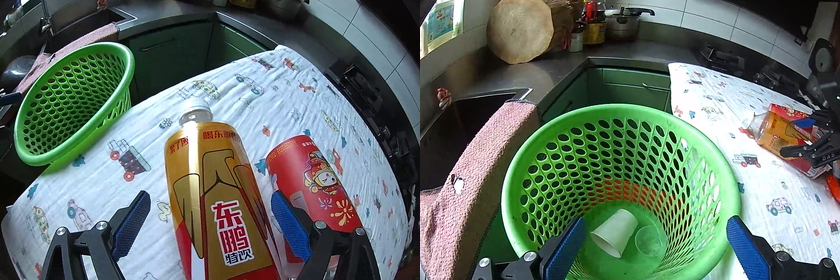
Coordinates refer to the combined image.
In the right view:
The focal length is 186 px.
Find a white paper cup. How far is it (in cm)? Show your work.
Pixel: (614, 232)
Edges: (601, 223), (629, 238)
Span in the image = √((629 - 601)² + (238 - 223)²) = 32 px
Physical span ≈ 6.1 cm
Depth = focal length × physical span / span in the image = 186 × 6.1 / 32 = 35.5 cm
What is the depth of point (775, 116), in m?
0.257
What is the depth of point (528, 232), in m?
0.147
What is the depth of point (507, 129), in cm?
23.6
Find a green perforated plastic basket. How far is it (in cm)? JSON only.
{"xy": [622, 200], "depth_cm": 41.5}
